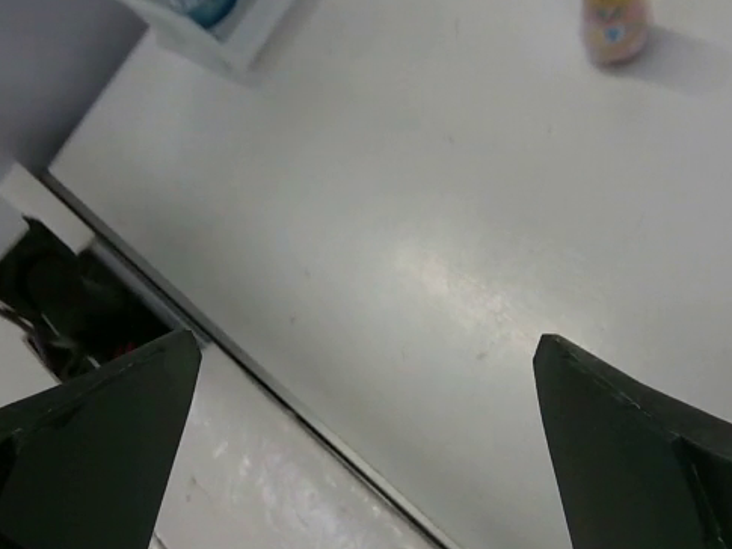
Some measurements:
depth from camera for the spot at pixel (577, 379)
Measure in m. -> 0.117 m
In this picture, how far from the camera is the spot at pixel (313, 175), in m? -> 0.525 m
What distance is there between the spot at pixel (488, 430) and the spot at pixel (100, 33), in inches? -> 25.0 in
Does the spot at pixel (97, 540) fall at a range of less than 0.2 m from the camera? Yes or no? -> yes
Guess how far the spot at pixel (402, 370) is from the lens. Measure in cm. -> 43.4 cm
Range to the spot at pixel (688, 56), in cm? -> 41.4 cm
